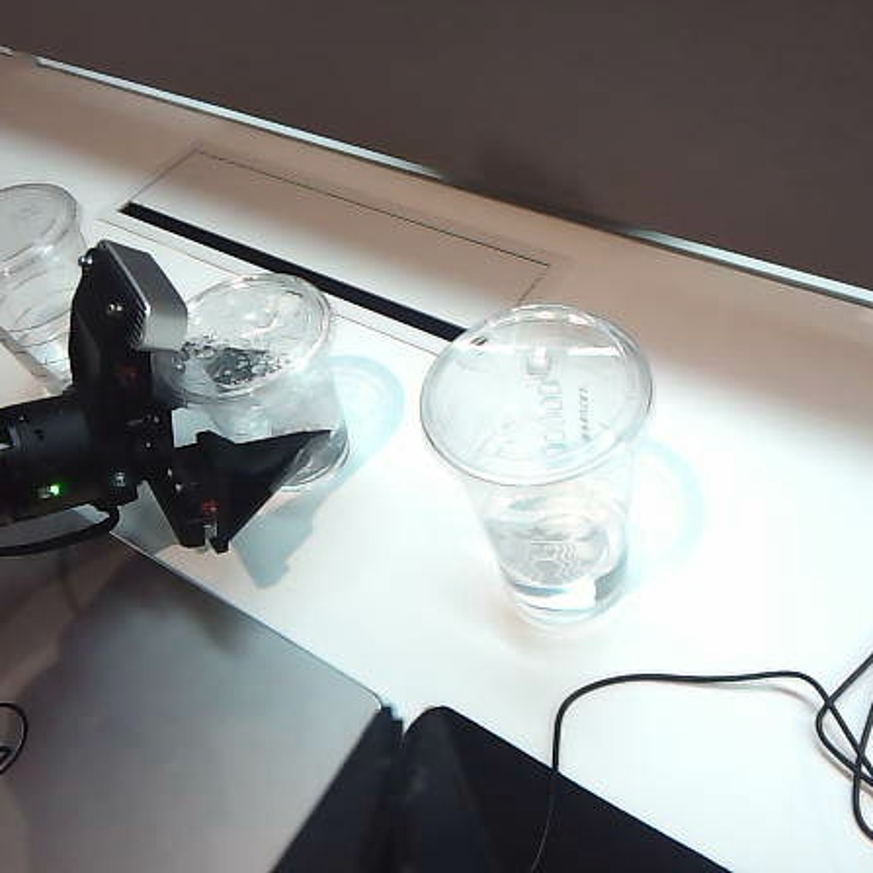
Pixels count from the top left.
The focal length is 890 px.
The distance from the fingertips to the taller cup located at [534, 405] is 26.7 cm.
